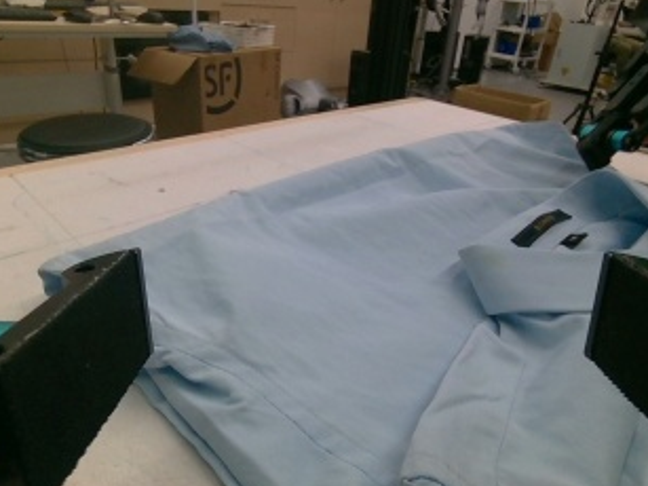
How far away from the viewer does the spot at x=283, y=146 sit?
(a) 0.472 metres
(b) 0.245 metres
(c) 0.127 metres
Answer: (a)
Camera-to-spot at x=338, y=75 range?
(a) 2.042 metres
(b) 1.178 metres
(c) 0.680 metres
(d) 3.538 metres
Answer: (d)
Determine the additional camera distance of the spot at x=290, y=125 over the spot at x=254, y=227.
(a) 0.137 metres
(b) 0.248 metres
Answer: (b)
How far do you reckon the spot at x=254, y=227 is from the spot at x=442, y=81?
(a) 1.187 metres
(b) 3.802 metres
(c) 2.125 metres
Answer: (b)
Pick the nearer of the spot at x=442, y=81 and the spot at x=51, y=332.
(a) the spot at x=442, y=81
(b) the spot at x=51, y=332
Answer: (b)
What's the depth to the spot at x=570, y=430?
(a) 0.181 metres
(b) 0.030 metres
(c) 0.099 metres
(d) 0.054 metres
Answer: (a)
